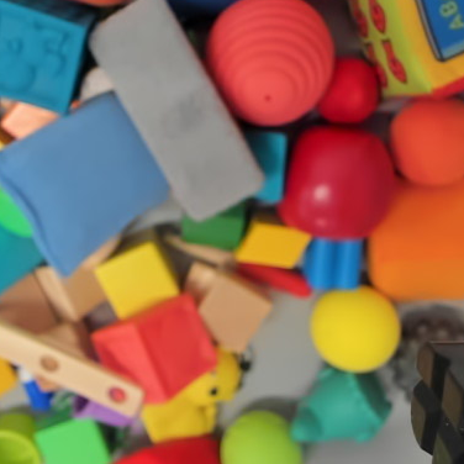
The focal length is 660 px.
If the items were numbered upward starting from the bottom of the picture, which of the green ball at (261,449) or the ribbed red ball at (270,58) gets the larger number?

the ribbed red ball

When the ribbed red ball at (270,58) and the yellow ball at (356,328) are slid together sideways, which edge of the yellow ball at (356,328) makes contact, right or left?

left

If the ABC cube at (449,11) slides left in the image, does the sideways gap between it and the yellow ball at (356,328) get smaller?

yes

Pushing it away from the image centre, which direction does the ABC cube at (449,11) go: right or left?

right

